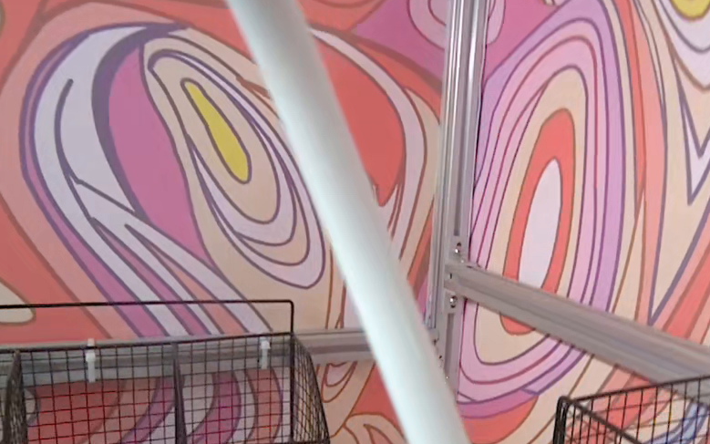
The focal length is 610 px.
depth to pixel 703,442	0.429 metres
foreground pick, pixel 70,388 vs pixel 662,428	pixel 662,428
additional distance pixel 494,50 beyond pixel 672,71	0.238 metres
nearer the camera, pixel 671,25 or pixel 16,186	pixel 671,25
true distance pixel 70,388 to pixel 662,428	0.554 metres
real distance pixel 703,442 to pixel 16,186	0.626 metres
